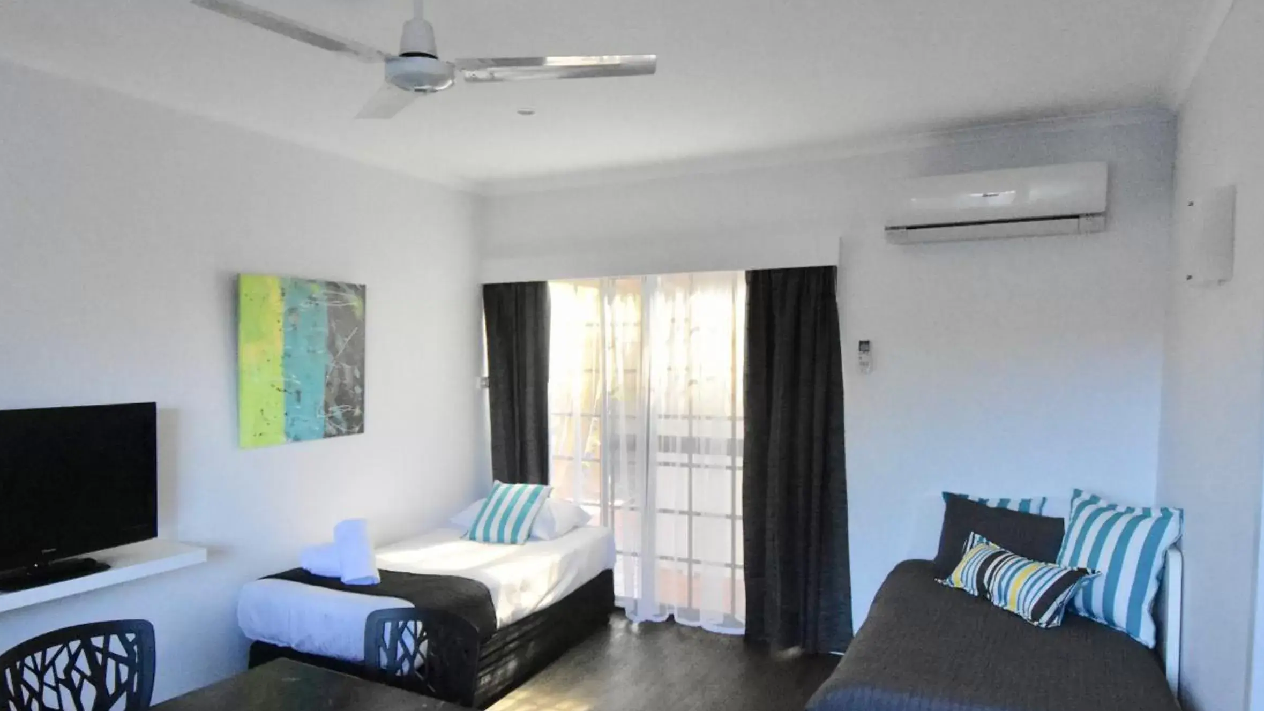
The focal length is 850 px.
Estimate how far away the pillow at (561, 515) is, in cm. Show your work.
Opposite edges: (531, 538), (590, 513)
Physical size ≈ 35.5 cm
Size in pixels = √((590 − 531)² + (538 − 513)²) = 64 px
Depth = focal length × physical size / size in pixels = 850 × 35.5 / 64 = 471.5 cm
